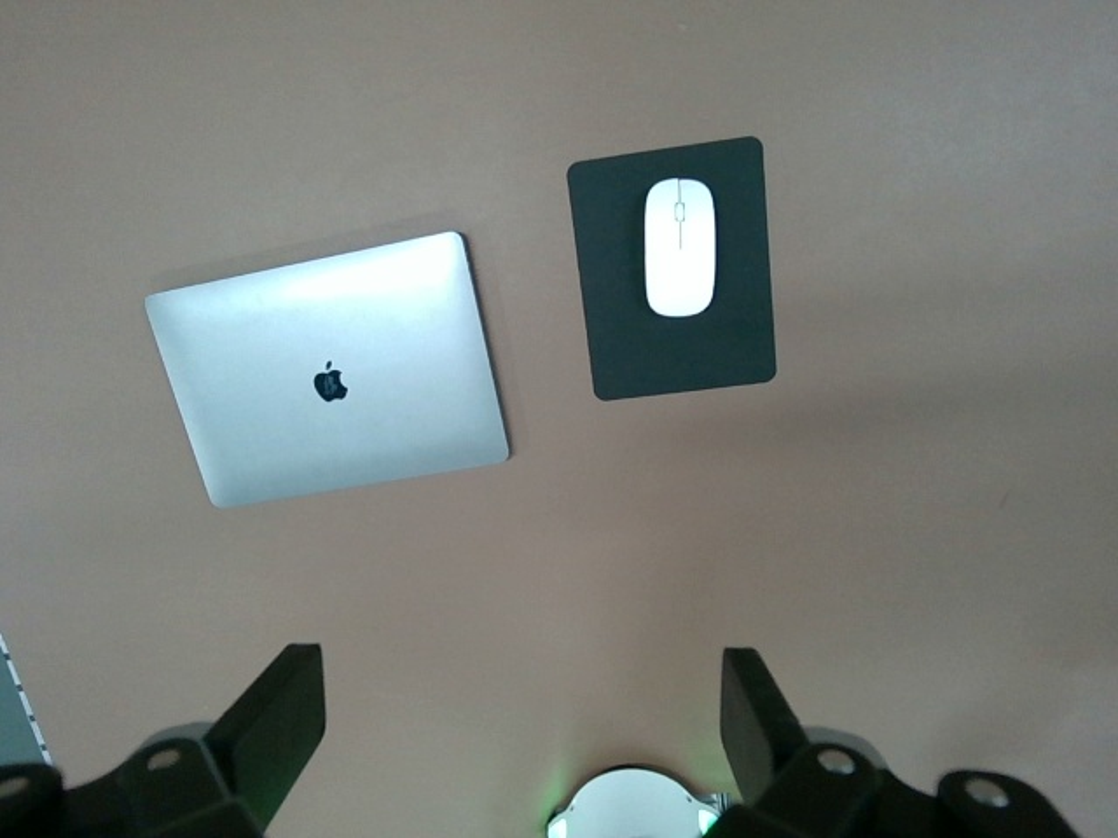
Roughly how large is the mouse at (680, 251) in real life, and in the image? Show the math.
True size ≈ 11.3 cm
Edge pixels: (680, 178), (680, 316)
Size in the image = 316 - 178 = 138 px
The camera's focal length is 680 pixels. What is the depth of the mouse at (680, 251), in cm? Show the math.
Depth = focal length × true size / size in the image = 680 × 11.3 / 138 = 55.7 cm
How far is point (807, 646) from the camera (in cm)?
67.7
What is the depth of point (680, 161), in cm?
56.9
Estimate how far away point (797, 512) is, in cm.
64.1
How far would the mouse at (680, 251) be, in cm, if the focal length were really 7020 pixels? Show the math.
Depth = focal length × true size / size in the image = 7020 × 11.3 / 138 = 574.8 cm
